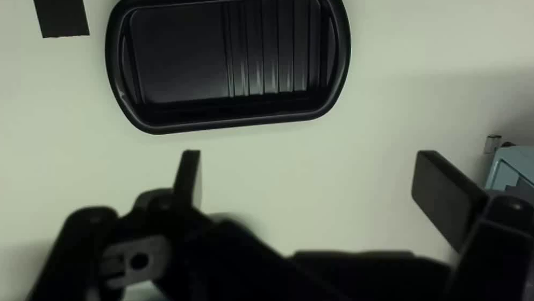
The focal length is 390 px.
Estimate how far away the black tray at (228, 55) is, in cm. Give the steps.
Real size ≈ 25.8 cm
Edge pixels: (107, 67), (349, 46)
Size in the image = √((349 − 107)² + (67 − 46)²) = 243 px
Depth = focal length × real size / size in the image = 390 × 25.8 / 243 = 41.4 cm
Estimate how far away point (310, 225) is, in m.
0.551
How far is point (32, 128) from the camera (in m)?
0.465
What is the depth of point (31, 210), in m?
0.509
